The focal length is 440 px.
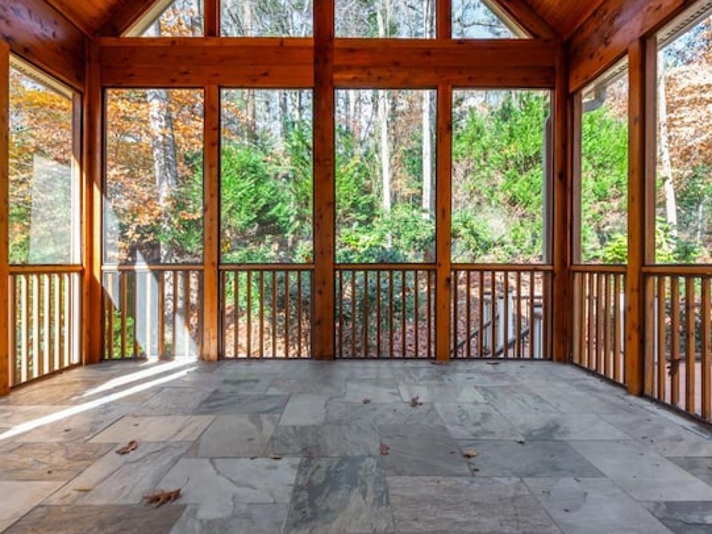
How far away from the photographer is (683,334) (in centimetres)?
299

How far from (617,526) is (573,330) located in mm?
2871

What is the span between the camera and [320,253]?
170 inches

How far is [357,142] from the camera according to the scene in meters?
4.35

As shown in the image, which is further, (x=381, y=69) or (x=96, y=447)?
(x=381, y=69)

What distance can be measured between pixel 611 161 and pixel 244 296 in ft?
11.9

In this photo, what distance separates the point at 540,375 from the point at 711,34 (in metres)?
2.75

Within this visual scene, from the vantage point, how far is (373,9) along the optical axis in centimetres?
433

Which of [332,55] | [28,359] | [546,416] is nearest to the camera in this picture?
[546,416]

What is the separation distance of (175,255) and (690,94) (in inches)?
177

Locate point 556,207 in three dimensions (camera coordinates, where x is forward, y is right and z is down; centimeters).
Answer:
(429, 197, -59)

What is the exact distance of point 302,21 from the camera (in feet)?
14.2

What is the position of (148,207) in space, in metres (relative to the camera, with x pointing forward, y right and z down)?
(4.30, -2.07, -0.60)

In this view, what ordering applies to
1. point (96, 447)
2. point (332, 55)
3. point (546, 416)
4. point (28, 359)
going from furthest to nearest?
1. point (332, 55)
2. point (28, 359)
3. point (546, 416)
4. point (96, 447)

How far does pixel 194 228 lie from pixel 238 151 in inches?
34.9

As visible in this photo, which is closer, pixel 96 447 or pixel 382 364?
pixel 96 447

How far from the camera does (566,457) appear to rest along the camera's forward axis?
2186 millimetres

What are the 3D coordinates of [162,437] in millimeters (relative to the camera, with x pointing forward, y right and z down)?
(2421, -1078, 948)

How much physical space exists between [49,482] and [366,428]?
61.2 inches

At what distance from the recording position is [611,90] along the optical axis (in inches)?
148

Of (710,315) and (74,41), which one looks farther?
(74,41)

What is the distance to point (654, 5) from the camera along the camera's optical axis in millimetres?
3035

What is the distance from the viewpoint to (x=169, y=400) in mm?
3067
